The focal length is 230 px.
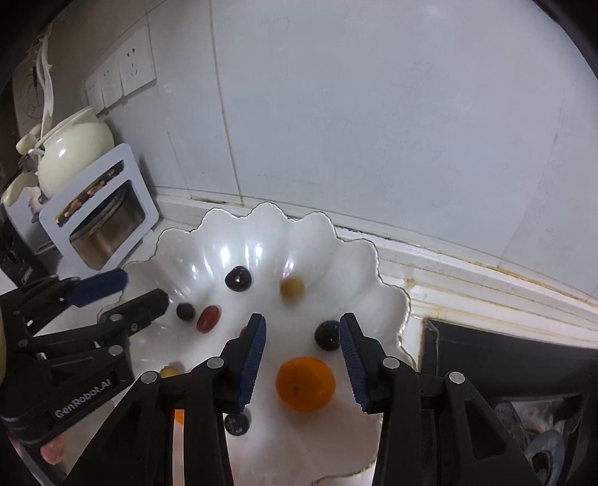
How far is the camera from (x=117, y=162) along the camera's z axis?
24.0 centimetres

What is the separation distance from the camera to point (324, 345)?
19.4 centimetres

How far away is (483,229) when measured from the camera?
0.618ft

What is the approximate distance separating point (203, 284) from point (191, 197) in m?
0.165

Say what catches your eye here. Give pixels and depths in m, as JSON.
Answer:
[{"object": "blueberry", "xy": [186, 311], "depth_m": 0.228}, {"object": "white scalloped plate", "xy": [269, 210], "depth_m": 0.253}, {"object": "brown round fruit", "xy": [292, 288], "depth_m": 0.247}]

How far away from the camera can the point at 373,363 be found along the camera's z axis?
76mm

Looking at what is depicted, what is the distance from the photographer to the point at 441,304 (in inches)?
9.25

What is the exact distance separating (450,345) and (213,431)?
24.2 centimetres

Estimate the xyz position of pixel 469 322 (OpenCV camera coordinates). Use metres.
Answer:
(0.199, 0.077, 0.214)

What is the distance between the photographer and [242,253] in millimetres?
260

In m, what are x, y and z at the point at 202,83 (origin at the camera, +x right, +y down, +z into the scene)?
(-0.111, -0.192, 0.184)

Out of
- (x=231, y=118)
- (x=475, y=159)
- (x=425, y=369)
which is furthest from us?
(x=231, y=118)

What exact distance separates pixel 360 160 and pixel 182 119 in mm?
226

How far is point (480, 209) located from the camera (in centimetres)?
17.6

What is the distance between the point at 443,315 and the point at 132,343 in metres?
0.339

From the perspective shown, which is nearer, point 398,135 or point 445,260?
point 398,135

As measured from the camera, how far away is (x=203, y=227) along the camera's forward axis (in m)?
0.248

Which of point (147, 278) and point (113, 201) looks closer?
point (147, 278)
